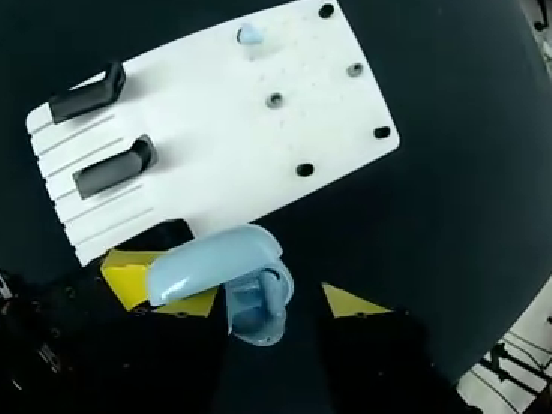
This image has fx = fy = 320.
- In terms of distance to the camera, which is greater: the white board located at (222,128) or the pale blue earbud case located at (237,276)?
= white board
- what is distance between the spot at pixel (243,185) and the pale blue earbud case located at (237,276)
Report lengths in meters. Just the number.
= 0.149
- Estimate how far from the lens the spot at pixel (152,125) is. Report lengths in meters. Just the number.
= 0.225
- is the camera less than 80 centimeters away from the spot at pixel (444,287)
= Yes.
